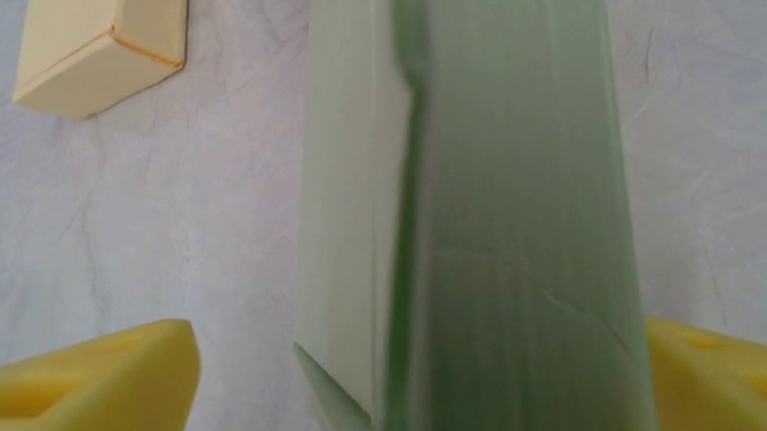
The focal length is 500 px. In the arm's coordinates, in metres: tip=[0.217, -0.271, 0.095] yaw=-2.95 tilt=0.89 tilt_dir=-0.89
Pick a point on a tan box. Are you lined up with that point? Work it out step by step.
Tan box: at (106, 17)
Going straight down, the gripper lands at: (532, 330)
Gap right in the image ≈ -0.189 m
Gap up in the image ≈ 0.149 m
Image right, in the arm's axes = (cos(yaw), sin(yaw)) = (cos(-2.95), sin(-2.95)) = (-0.982, -0.190)
Image up, in the arm's axes = (-sin(yaw), cos(yaw)) = (0.190, -0.982)
Move = gap right × image right + gap up × image up = -0.189 × (-0.982, -0.190) + 0.149 × (0.190, -0.982) = (0.214, -0.110) m
Goal = tip + move = (0.217, -0.271) + (0.214, -0.110) = (0.431, -0.381) m
Distance to move = √(0.214² + (-0.110)²) = 0.241 m
Lined up (within 0.02 m)? 0.241 ≥ 0.02, so no
